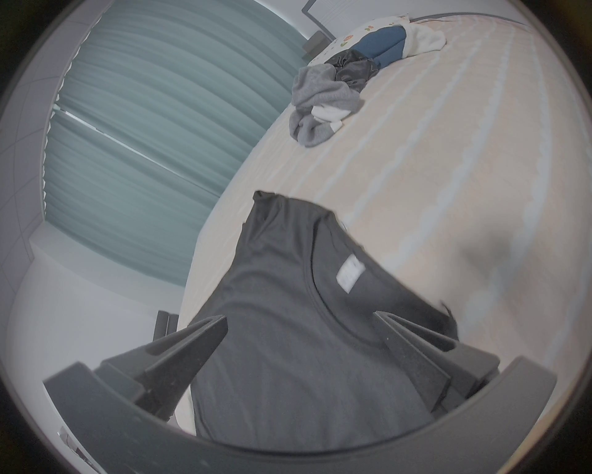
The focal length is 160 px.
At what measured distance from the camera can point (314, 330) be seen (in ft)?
0.503

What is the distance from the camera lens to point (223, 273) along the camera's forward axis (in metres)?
0.408

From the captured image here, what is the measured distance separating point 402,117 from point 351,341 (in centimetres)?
29.5

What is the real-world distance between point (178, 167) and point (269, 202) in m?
1.460

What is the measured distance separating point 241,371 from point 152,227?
1.992m

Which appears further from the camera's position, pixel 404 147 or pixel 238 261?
pixel 238 261

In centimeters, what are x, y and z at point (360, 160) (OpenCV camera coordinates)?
(9.4, -11.0, 20.8)

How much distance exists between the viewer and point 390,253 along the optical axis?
0.438 feet

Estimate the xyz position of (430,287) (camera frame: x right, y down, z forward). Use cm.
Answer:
(10.5, 3.9, 9.7)

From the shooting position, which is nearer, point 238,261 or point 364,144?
point 364,144

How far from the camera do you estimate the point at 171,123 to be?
95.5 cm

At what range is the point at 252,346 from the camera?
20.6cm

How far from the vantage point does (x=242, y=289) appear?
0.287m

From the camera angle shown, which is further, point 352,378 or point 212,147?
point 212,147

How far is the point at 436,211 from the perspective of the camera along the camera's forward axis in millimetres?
112

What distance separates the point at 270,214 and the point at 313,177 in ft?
0.363

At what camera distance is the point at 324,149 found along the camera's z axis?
0.953 ft

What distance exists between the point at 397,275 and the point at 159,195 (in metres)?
1.911

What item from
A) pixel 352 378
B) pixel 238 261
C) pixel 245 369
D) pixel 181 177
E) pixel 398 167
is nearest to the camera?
pixel 352 378

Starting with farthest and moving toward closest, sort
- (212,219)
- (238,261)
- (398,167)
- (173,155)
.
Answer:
(173,155) > (212,219) > (238,261) > (398,167)

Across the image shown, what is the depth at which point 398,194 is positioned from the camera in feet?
0.484

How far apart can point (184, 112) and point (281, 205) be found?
4.848 feet

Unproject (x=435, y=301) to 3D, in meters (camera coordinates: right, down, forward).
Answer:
(0.105, 0.049, 0.091)
